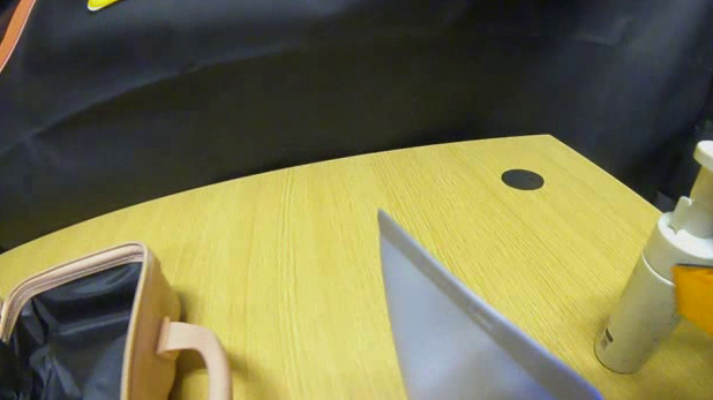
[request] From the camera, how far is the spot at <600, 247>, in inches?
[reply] Approximately 11.2 inches.
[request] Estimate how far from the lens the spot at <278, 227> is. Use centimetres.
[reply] 38.3 centimetres, roughly.
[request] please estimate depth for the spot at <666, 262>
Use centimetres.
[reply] The camera is 12.9 centimetres from the spot at <666, 262>.
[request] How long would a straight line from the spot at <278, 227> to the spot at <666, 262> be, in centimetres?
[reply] Looks like 34.4 centimetres.
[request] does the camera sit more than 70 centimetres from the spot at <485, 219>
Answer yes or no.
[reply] No
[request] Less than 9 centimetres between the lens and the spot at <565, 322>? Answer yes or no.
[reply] No
